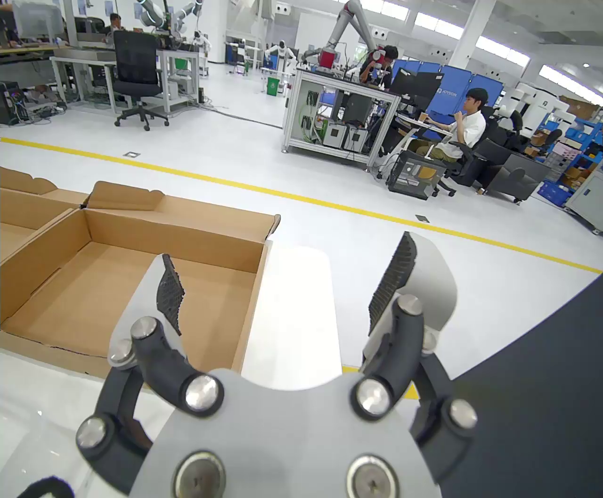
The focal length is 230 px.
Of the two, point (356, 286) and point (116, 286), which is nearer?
point (116, 286)

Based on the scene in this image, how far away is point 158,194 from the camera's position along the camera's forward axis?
1.893 ft

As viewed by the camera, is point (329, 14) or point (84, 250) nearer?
point (84, 250)

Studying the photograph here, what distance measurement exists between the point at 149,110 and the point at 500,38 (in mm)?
7650

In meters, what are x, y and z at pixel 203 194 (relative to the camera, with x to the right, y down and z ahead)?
(-0.693, -0.385, 1.850)

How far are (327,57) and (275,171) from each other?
1.548 metres

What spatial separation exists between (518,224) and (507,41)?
17.604 ft

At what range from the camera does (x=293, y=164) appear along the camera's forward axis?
2.622m

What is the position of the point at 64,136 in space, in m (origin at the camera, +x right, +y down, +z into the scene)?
(-2.295, -1.079, 2.215)

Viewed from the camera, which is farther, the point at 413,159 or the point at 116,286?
the point at 413,159

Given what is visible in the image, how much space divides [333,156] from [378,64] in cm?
118.7

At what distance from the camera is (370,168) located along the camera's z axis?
3062 millimetres

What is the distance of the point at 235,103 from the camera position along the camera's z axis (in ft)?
13.816

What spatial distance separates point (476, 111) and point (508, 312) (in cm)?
262.9

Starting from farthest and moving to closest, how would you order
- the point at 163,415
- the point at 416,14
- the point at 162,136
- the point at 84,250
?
the point at 416,14 > the point at 162,136 > the point at 84,250 > the point at 163,415

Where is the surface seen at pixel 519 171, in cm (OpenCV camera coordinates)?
(341.1, -102.7, 300.6)

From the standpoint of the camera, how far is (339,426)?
2.06 inches

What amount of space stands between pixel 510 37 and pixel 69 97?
29.225 ft

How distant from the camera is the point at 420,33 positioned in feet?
15.942

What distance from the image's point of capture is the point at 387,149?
2978mm

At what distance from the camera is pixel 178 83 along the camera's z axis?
331.4 centimetres

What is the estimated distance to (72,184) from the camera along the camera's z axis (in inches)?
65.19

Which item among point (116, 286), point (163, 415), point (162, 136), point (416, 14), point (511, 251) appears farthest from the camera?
point (416, 14)
